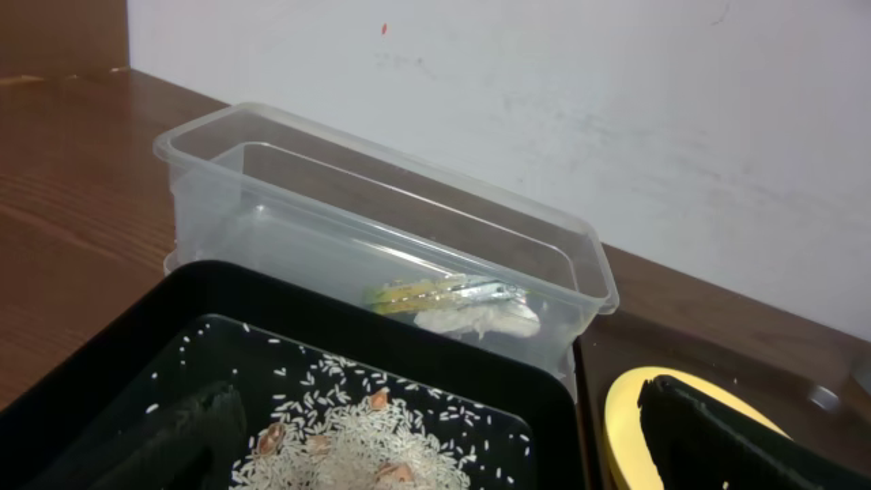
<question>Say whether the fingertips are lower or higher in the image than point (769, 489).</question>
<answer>Higher</answer>
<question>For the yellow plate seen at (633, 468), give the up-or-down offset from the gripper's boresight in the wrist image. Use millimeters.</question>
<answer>Down 195 mm</answer>
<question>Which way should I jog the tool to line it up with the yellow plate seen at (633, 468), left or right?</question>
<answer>Right</answer>
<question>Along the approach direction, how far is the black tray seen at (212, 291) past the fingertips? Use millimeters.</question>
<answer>177 mm</answer>
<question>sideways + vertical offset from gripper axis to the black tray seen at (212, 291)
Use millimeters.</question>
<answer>Left 149 mm and down 83 mm</answer>
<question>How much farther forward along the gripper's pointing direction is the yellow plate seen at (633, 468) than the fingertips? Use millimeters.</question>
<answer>131 mm</answer>
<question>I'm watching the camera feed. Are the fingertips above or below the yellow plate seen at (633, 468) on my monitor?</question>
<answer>Above</answer>
